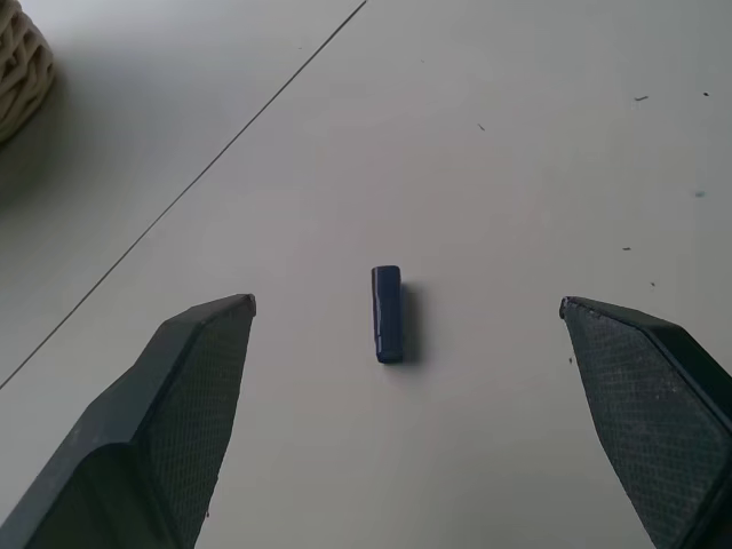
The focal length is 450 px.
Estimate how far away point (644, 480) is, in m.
0.073
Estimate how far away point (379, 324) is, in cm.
14.9
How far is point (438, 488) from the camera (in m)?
0.115
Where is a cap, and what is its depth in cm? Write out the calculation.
Position in the image: (387, 313)
Endpoints: (385, 265), (390, 362)
Size in the image = √((390 - 385)² + (362 - 265)²) = 97 px
Physical size ≈ 3.4 cm
Depth = focal length · physical size / size in the image = 450 · 3.4 / 97 = 15.8 cm
